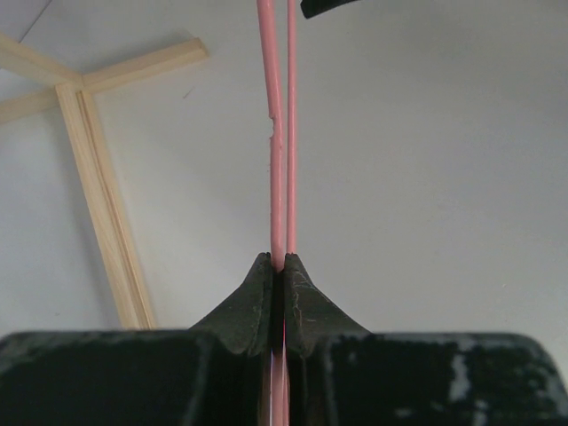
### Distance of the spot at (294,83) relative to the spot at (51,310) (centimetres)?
35.4 cm

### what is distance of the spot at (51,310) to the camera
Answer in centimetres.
41.1 cm

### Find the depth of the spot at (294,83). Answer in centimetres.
37.8 cm

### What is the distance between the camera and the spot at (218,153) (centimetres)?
38.9 cm

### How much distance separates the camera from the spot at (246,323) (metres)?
0.080 m

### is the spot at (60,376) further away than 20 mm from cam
yes

